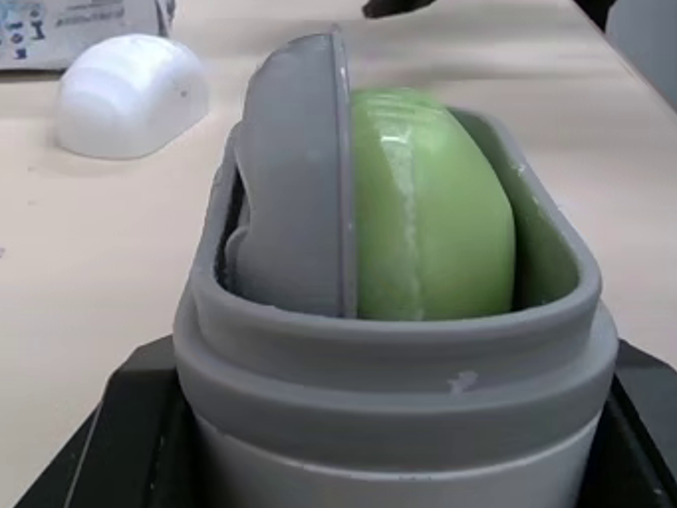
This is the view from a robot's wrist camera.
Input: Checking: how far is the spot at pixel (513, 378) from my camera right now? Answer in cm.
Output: 6.6
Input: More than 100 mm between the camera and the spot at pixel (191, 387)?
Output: no
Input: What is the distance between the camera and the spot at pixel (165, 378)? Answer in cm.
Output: 7.6
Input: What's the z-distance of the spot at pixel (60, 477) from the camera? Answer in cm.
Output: 6.5
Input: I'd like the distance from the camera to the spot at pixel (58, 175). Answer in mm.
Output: 311
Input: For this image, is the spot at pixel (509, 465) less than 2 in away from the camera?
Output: no
